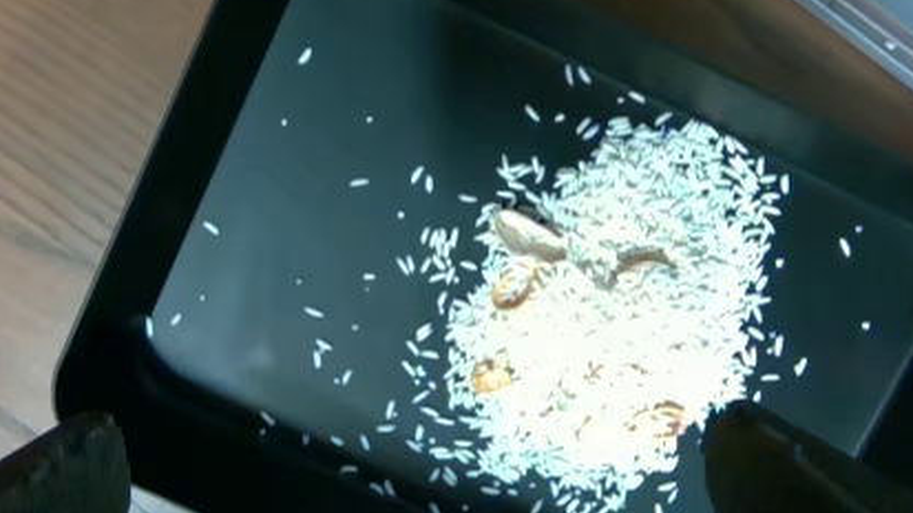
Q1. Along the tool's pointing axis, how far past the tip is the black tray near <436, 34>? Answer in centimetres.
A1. 16.9 centimetres

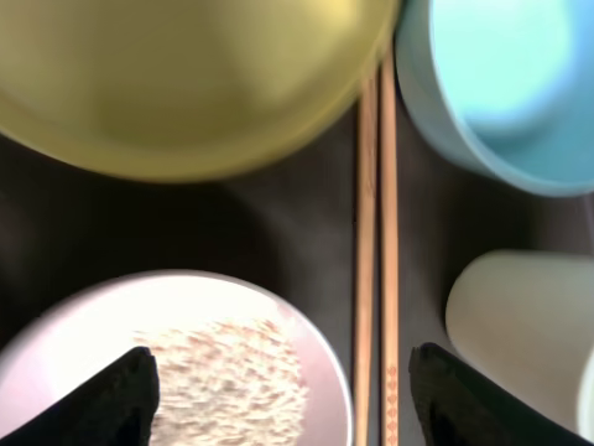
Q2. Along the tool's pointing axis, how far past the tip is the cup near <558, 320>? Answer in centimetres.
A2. 3.2 centimetres

